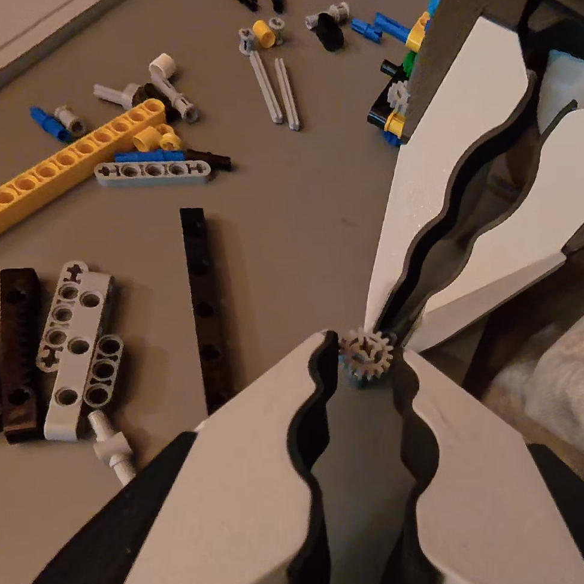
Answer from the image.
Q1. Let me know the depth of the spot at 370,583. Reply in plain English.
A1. Looks like 5 inches.

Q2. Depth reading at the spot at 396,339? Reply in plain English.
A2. Looks like 7 inches.

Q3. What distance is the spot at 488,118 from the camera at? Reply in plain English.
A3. Depth: 6 inches.

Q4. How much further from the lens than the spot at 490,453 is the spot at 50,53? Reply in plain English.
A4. Roughly 6 inches farther from the camera.

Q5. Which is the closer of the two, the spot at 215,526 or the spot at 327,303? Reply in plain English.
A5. I'd say the spot at 215,526.

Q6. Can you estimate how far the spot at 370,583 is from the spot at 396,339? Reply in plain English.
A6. Straight line: 3 inches.

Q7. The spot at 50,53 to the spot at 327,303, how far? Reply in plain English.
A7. 6 inches

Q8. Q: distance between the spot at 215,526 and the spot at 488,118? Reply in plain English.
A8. The distance is about 5 inches.

